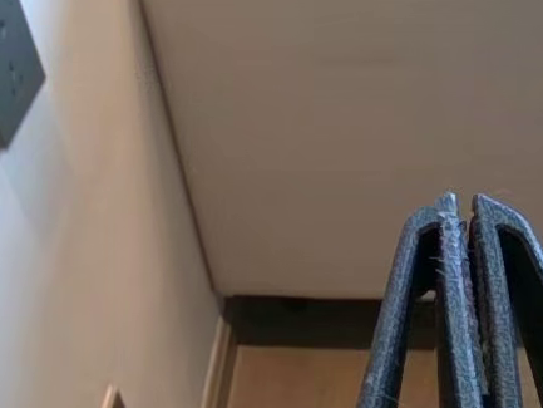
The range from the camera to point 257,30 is 34.1 inches.
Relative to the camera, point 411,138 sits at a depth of 36.9 inches.
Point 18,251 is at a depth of 23.5 inches.
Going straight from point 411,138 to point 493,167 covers 4.2 inches.
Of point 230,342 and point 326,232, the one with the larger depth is point 230,342.
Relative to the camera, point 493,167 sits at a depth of 37.5 inches.
